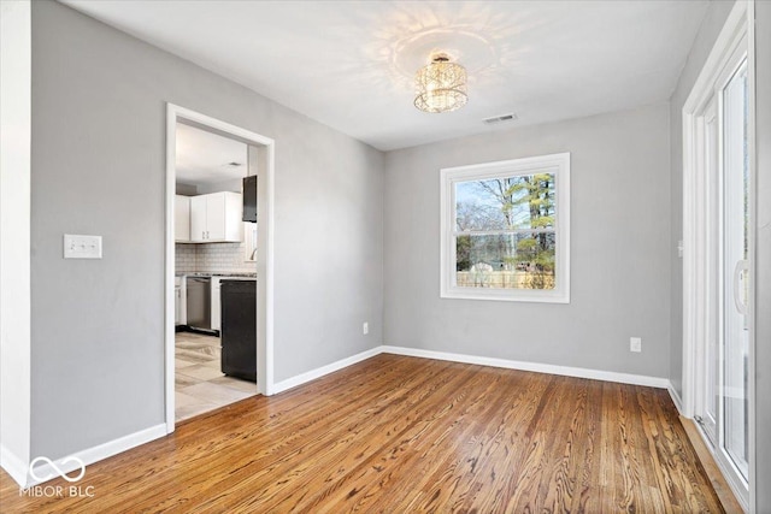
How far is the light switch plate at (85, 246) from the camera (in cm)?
217.2
